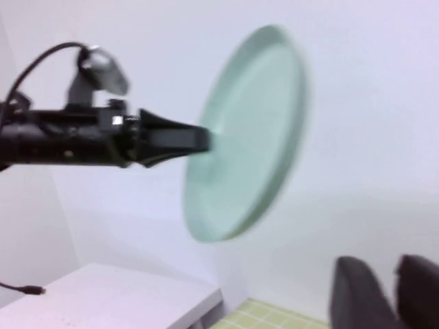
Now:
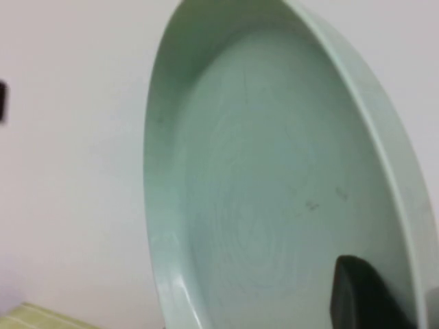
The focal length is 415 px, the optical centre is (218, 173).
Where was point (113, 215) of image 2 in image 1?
[312, 206]
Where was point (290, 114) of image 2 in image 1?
out of view
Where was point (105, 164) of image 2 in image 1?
[299, 159]
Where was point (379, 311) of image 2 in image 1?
on the gripper
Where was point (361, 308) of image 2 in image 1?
on the gripper
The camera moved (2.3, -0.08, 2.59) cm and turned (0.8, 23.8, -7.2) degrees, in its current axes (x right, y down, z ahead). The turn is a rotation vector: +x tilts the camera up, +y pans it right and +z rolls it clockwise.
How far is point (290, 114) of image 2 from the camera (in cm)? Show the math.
Same point in image 1: out of view, so can't triangulate
Estimated depth ≈ 15.1 cm
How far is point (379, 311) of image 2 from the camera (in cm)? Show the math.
Same point in image 1: it moves with the camera, so can't triangulate
Estimated depth ≈ 8.6 cm
